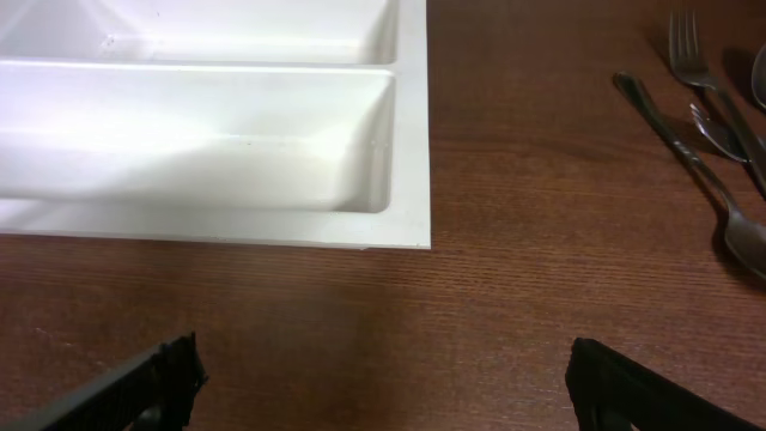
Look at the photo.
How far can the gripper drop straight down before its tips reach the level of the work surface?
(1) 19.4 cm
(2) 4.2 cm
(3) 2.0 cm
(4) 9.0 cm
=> 4
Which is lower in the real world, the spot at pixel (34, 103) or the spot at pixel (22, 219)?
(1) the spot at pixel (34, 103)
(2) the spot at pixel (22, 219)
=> 1
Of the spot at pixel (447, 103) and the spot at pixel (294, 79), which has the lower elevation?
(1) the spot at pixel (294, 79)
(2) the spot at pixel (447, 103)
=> 2
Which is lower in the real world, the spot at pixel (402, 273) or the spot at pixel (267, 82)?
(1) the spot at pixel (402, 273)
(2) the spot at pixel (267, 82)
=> 1
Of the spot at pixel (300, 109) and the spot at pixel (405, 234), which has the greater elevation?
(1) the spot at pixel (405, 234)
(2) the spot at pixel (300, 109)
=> 1
